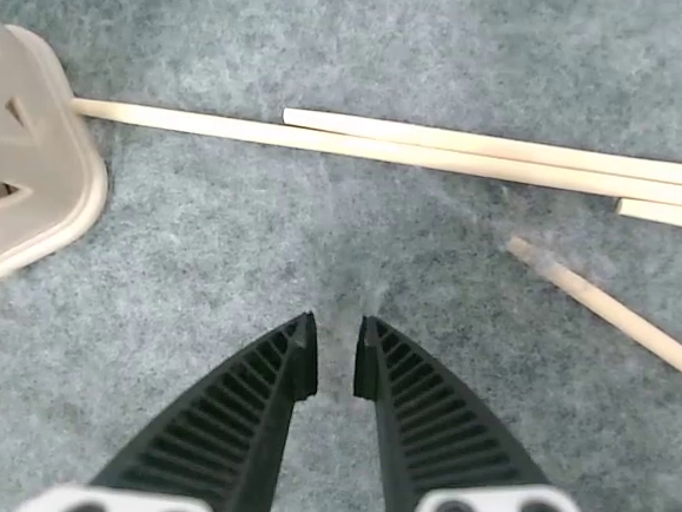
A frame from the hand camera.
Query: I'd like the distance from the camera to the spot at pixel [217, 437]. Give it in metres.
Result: Its depth is about 0.091 m.
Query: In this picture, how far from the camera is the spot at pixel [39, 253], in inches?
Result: Maybe 6.2 in.
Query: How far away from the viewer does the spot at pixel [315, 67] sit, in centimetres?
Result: About 15.7 cm.
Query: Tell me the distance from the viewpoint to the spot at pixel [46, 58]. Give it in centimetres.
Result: That's 16.2 cm.
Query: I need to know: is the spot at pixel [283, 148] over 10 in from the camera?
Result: no
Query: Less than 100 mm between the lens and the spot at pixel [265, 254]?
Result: no
